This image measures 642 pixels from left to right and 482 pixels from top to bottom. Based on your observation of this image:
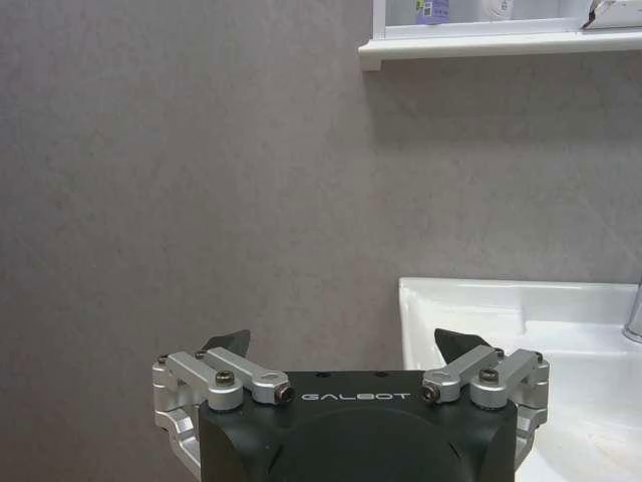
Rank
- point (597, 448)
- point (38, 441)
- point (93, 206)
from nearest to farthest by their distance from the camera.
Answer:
point (597, 448), point (93, 206), point (38, 441)

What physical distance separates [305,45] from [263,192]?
0.861ft

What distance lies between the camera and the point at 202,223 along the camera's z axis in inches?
30.42

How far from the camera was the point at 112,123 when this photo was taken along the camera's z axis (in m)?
0.745

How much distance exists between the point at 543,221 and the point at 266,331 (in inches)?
22.09

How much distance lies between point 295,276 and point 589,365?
1.677 ft

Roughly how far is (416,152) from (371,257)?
20.6cm

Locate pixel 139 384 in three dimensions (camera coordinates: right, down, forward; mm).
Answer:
(-414, 314, 896)

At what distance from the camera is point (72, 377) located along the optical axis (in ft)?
3.006

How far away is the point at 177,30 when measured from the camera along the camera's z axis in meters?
0.687

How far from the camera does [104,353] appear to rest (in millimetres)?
886

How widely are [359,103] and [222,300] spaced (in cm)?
46.5

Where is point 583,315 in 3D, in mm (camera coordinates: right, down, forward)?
(455, 122, 683)

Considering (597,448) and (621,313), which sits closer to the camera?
(597,448)

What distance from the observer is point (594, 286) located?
26.98 inches

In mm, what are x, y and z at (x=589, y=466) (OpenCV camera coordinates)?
(371, 306, 544)

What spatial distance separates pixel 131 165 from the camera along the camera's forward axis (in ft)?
2.499

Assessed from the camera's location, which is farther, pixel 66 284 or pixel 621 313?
pixel 66 284

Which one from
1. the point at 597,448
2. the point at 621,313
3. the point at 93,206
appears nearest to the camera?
the point at 597,448

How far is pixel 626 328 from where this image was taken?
65.0cm

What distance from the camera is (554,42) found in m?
0.510

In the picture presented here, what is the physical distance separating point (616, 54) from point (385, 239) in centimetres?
44.2

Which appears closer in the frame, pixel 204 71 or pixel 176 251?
pixel 204 71
